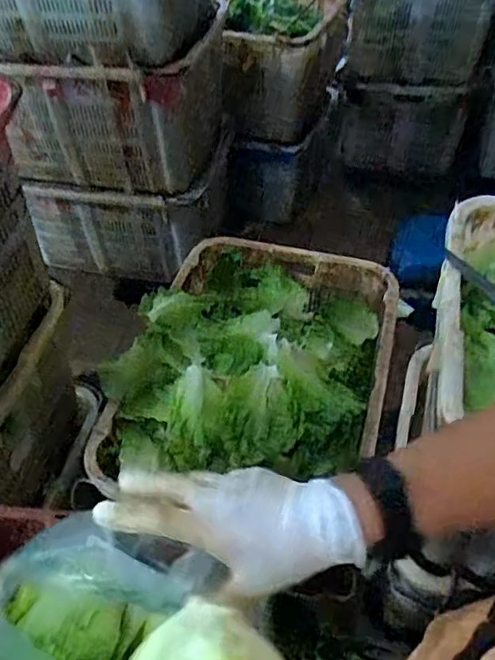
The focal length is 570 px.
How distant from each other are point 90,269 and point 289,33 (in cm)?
90.6

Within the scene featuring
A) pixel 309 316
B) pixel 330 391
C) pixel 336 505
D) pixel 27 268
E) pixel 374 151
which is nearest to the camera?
pixel 336 505

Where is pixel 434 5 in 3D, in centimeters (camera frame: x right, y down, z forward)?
(57.7, -100.1, 177.7)

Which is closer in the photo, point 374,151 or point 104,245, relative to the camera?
point 104,245

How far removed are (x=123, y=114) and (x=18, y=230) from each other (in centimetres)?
58.6

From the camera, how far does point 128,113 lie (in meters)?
1.298

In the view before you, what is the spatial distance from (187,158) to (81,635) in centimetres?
115.9

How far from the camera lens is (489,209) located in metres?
0.854

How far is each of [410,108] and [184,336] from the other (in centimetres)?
136.0

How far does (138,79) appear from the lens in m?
1.233

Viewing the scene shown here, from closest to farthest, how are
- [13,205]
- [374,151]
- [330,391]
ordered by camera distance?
1. [13,205]
2. [330,391]
3. [374,151]

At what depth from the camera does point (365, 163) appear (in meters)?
2.257

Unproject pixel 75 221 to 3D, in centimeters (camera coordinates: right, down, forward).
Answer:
(-46.7, -29.4, 152.2)

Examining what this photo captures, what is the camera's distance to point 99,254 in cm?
159.7

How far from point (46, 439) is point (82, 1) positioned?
858mm

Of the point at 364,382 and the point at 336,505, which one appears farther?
the point at 364,382

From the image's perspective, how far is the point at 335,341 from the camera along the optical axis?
3.998 feet

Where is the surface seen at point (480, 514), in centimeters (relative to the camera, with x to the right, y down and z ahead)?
(15.4, 12.2, 38.7)

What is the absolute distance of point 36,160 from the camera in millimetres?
1407

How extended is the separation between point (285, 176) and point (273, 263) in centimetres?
61.7

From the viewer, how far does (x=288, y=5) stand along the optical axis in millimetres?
1737

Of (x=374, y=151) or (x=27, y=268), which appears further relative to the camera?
(x=374, y=151)

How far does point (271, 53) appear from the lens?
65.42 inches
